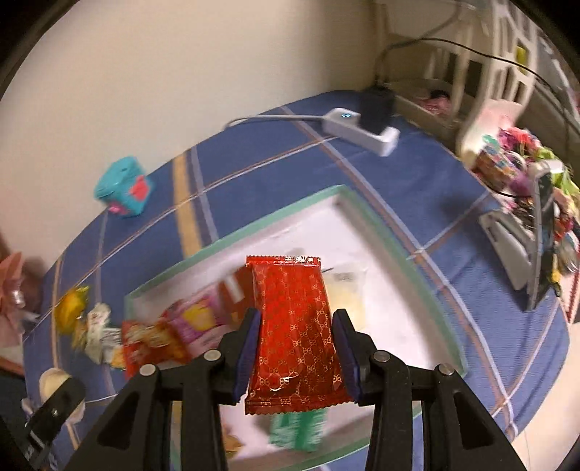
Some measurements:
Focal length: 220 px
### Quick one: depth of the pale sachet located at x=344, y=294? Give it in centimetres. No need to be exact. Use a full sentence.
The z-distance from the camera to the pale sachet located at x=344, y=294 is 18 cm.

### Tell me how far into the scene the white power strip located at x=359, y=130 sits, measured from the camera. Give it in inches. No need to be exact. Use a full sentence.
The camera is separated from the white power strip located at x=359, y=130 by 11 in.

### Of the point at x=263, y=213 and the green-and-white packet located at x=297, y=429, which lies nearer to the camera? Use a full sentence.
Between the point at x=263, y=213 and the green-and-white packet located at x=297, y=429, the one closer to the camera is the green-and-white packet located at x=297, y=429.

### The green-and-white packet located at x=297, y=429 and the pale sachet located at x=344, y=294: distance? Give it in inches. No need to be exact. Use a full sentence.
In the real scene, the green-and-white packet located at x=297, y=429 and the pale sachet located at x=344, y=294 are separated by 5 in, point to point.

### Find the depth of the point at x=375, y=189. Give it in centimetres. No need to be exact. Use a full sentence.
The camera sees the point at x=375, y=189 at a depth of 26 cm.

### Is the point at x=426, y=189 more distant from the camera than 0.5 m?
no

